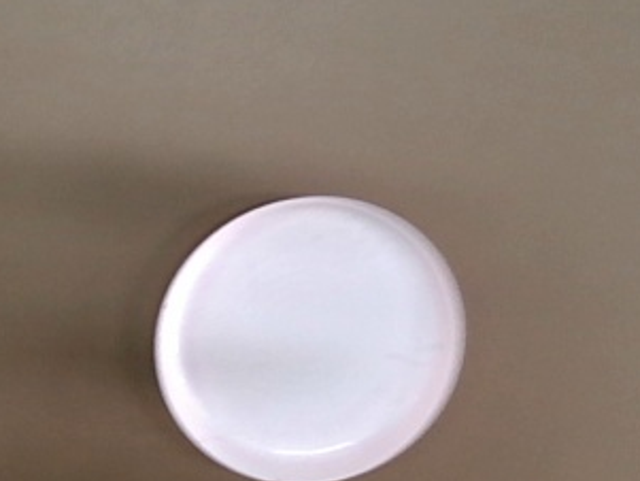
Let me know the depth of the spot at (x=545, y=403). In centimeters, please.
55.3 centimeters
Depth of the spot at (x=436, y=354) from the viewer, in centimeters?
52.3 centimeters
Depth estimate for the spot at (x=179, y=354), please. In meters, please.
0.498 meters
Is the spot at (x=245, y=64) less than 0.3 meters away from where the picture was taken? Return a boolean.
false
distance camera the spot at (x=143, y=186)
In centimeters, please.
48.1 centimeters
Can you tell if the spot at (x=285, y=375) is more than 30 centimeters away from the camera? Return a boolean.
true
